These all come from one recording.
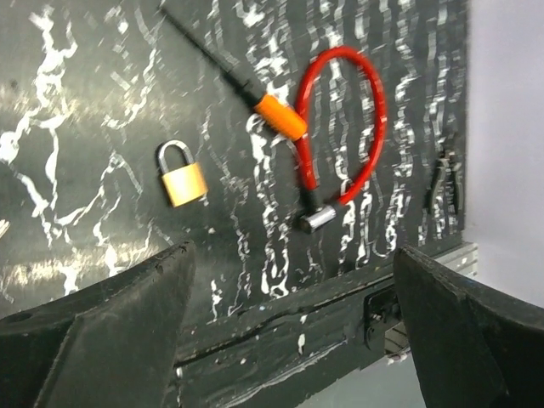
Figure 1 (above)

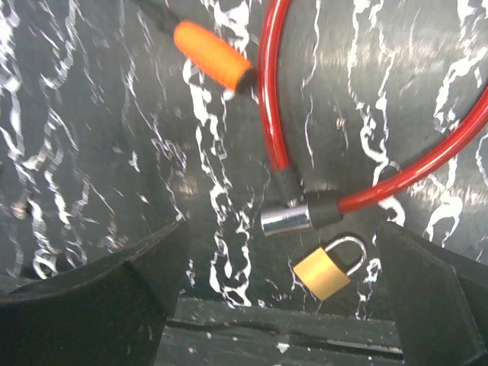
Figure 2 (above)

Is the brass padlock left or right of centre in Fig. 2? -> right
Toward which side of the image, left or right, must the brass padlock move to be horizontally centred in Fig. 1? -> right
